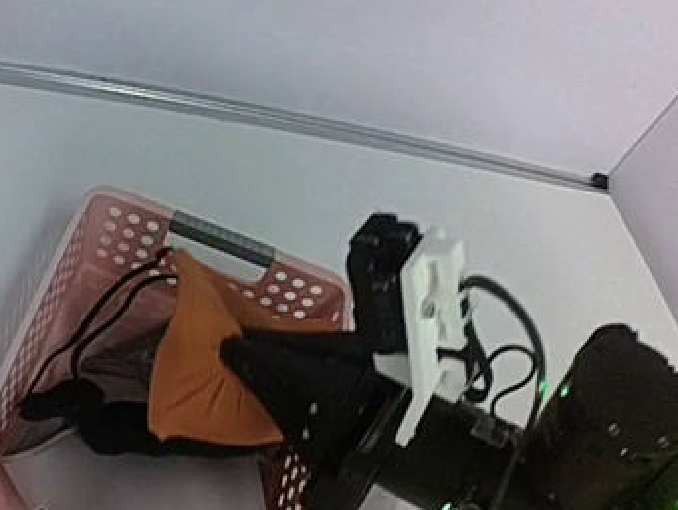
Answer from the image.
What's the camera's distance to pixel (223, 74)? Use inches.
28.6
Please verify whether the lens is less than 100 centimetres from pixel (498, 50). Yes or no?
yes
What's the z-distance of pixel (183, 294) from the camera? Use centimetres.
34.2
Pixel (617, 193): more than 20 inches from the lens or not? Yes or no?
yes
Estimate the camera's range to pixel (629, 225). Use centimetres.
102.4
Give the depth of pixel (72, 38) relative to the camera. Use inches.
25.0
